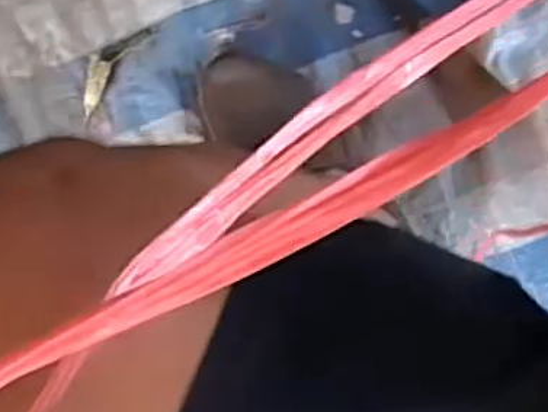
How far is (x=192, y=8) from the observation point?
2.594 feet

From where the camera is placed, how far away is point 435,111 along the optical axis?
0.75 m

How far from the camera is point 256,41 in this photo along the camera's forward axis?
769 millimetres

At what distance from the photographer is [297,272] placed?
0.912 ft

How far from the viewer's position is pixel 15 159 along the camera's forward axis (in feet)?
0.87

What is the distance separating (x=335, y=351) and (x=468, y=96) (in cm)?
49.0

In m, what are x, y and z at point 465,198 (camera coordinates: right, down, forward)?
(0.167, -0.005, 0.721)

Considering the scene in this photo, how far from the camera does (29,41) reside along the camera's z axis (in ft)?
2.75

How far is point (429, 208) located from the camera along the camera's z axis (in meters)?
0.73

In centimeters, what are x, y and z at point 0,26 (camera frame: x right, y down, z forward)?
(-26.7, -17.3, 84.7)

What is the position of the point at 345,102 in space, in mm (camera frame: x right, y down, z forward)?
(15, -21, 178)

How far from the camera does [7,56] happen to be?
83.8 centimetres

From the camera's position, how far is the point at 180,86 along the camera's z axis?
0.79m
